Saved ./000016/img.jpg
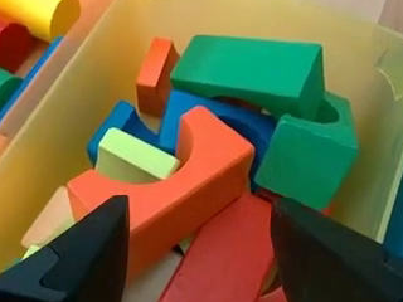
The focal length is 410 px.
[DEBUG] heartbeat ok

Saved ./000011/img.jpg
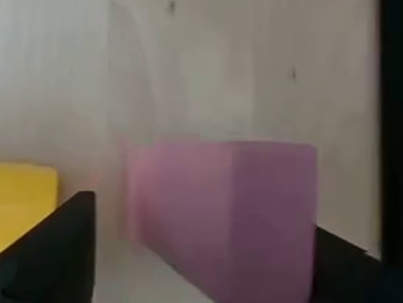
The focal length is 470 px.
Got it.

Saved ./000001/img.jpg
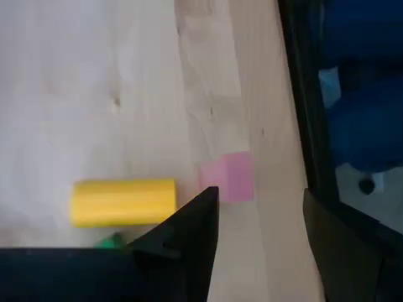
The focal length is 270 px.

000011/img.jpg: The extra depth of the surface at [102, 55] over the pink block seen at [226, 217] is 0.065 m.
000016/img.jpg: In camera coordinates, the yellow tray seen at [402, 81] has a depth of 0.174 m.
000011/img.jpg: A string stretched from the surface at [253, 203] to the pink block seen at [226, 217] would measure 0.005 m.
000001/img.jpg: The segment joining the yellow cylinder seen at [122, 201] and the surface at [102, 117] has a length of 0.068 m.
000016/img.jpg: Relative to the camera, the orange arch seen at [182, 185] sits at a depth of 0.134 m.
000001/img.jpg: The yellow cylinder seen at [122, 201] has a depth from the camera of 0.167 m.
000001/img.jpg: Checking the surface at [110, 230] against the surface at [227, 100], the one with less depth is the surface at [110, 230].
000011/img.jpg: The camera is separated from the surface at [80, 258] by 0.082 m.
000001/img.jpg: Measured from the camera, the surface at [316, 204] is 0.086 m away.
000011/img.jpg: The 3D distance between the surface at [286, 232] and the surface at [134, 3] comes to 0.094 m.
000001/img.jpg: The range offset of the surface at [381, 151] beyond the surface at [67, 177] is 0.368 m.
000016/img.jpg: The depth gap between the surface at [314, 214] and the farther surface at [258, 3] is 0.085 m.
